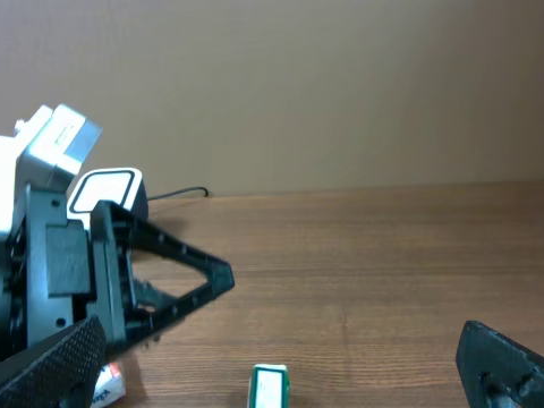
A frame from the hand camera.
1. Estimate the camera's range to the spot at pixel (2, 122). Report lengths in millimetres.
597 millimetres.
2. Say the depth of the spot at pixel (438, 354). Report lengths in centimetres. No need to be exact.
31 centimetres.
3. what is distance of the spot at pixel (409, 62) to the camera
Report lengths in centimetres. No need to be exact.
55 centimetres.
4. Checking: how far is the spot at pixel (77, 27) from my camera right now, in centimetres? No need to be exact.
53 centimetres.
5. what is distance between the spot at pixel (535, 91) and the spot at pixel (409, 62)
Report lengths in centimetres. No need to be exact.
21 centimetres.
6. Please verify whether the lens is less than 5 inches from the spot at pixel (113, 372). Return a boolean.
False
